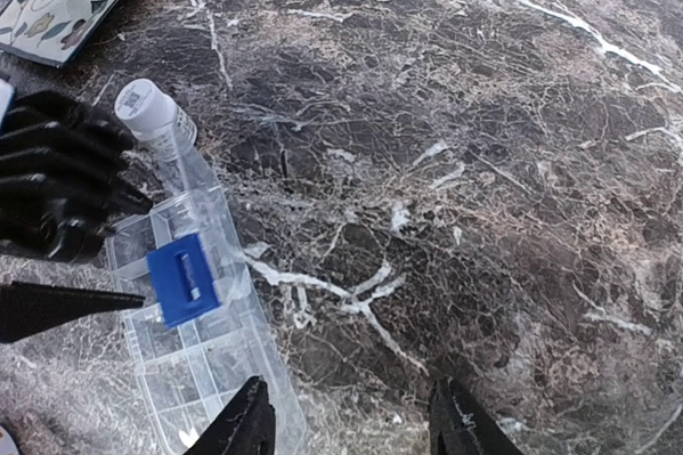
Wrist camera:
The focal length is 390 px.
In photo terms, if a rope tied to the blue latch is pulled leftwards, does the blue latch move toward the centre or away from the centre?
away from the centre
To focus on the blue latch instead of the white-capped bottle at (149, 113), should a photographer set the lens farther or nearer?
nearer
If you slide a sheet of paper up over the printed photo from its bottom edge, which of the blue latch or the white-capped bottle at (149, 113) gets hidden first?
the blue latch
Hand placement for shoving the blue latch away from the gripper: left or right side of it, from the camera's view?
right
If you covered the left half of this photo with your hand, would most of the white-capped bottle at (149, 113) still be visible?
no
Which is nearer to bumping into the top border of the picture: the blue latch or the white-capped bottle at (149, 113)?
the white-capped bottle
